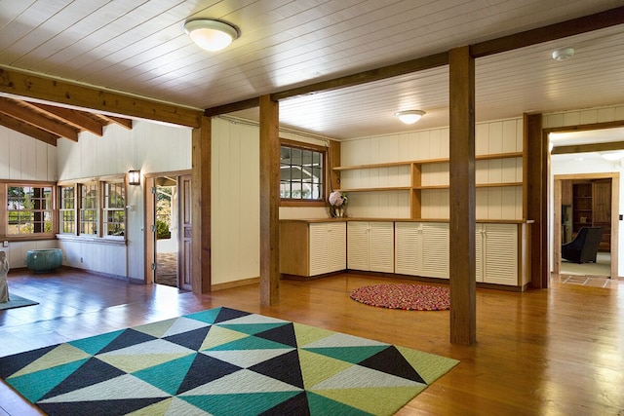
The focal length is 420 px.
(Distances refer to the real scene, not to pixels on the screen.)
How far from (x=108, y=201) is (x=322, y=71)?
17.9 ft

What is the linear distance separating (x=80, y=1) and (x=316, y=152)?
5.51 metres

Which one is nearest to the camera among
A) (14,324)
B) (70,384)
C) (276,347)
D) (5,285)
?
(70,384)

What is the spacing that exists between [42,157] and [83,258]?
8.07 ft

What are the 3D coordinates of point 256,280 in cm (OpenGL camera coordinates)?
(-87, -114, -655)

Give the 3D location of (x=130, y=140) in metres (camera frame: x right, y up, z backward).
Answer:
(-3.13, 1.16, -7.14)

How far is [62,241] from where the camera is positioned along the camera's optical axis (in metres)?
8.79

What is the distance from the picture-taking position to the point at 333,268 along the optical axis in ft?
23.6

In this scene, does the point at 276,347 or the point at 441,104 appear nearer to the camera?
the point at 276,347

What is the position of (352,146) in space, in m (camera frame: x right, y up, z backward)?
(0.79, 1.20, -8.09)

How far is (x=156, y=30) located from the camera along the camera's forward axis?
3162 millimetres

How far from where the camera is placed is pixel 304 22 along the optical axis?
10.0 ft

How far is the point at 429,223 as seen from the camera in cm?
654

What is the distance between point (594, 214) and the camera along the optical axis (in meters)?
12.1

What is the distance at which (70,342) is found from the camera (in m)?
3.58

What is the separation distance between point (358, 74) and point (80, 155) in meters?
6.55

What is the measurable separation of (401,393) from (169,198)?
12.1 meters

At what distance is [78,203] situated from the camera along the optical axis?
8422mm

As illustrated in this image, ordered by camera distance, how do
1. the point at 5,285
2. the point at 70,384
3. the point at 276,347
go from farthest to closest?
the point at 5,285 → the point at 276,347 → the point at 70,384

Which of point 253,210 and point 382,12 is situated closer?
point 382,12

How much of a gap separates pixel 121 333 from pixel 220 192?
8.64 feet

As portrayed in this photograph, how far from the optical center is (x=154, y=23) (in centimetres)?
305
